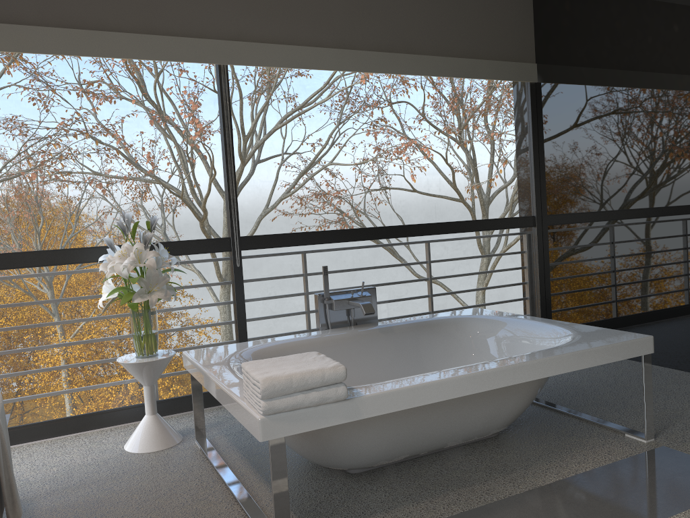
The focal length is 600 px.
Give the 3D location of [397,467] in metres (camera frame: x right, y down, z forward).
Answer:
(0.24, 0.98, 2.73)

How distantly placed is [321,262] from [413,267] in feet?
3.37

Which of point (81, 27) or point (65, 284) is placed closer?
point (81, 27)

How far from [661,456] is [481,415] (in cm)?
80

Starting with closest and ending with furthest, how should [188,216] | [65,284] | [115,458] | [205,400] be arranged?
[115,458] → [205,400] → [188,216] → [65,284]

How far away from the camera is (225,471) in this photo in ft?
9.09

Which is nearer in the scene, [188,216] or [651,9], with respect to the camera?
[651,9]

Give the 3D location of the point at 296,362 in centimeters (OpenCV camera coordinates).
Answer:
(-18, 40, 221)

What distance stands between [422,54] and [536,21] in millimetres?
1165

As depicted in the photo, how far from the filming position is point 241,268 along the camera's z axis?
3898mm

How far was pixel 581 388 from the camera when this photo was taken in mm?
3751

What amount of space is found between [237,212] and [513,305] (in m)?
4.04

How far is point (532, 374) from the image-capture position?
8.24 ft

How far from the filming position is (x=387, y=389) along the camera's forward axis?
7.29ft

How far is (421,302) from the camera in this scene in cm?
613

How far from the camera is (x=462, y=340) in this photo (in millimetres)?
3622

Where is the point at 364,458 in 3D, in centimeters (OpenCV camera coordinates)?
(9, 89, 258)

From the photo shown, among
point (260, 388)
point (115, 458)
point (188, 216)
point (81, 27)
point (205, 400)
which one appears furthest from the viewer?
point (188, 216)

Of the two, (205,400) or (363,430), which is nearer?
(363,430)

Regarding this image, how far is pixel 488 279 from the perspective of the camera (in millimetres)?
19487

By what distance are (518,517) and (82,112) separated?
4.84 metres

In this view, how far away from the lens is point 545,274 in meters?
5.03

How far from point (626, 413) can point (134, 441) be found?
2.65 m
